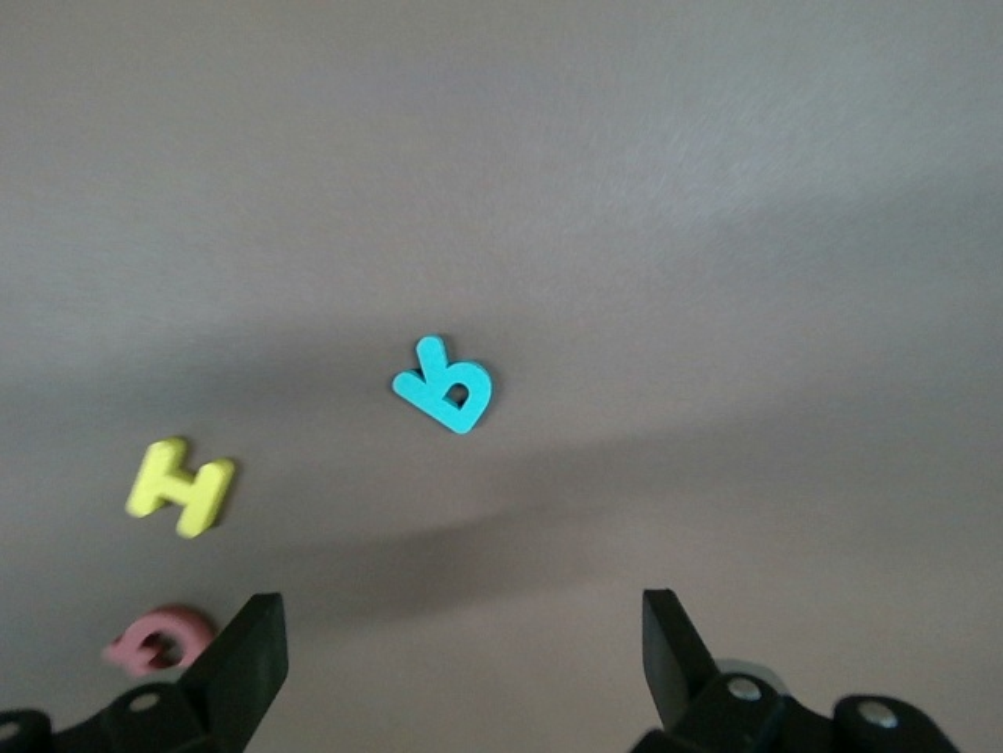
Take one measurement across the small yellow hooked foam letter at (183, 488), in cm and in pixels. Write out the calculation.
True span ≈ 3.2 cm
Edge pixels: (140, 470), (221, 504)
Span in the image = √((221 - 140)² + (504 - 470)²) = 88 px
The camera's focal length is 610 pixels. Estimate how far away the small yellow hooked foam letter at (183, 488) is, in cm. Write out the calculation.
Distance = focal length × true span / span in the image = 610 × 3.2 / 88 = 22.2 cm
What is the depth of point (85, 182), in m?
0.221
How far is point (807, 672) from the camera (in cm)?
25.7
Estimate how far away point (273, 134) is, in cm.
21.9
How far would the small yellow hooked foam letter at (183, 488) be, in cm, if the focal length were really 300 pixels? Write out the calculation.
Distance = focal length × true span / span in the image = 300 × 3.2 / 88 = 10.9 cm
